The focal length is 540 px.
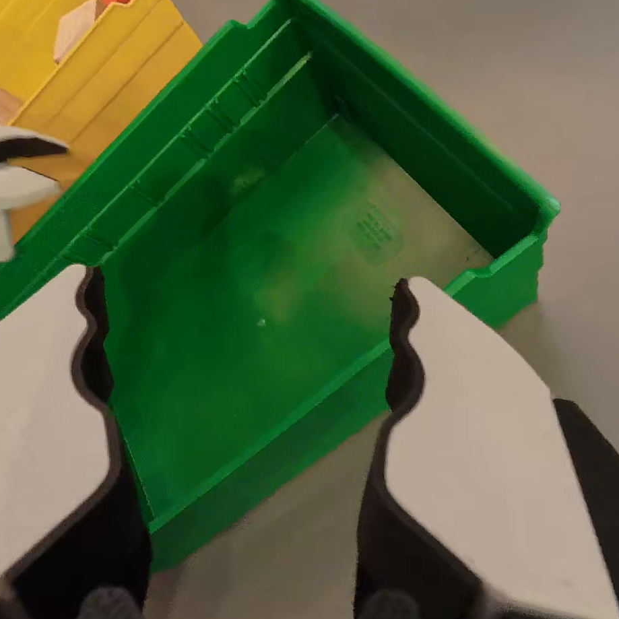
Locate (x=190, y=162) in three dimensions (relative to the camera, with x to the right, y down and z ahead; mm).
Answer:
(-80, -96, 348)

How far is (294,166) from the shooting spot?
0.380 m

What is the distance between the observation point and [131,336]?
0.400 meters

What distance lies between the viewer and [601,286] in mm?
278

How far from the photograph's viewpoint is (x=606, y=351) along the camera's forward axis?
10.55 inches

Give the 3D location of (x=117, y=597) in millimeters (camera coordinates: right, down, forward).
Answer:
(-21, 32, 57)

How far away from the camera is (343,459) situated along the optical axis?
0.999ft

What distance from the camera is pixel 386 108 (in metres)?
0.286

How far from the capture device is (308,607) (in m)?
0.287

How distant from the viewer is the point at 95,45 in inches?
14.85

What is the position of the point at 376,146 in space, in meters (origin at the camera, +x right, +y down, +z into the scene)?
(0.039, -0.104, 0.354)

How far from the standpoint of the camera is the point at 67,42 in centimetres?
47.8
